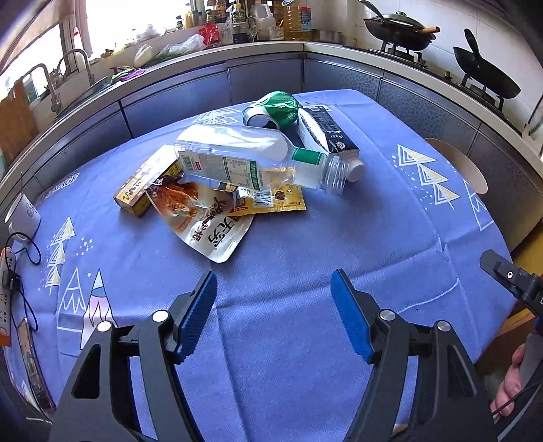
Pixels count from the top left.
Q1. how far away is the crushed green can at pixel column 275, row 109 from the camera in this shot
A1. The depth is 27.8cm.

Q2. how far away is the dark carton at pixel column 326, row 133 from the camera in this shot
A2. The depth is 23.2cm.

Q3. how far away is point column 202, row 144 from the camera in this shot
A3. The depth is 21.6cm.

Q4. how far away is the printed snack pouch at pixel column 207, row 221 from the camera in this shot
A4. The depth is 21.2cm.

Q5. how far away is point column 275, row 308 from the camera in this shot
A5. The depth is 17.2cm.

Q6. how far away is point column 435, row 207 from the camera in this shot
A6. The depth is 22.5cm.

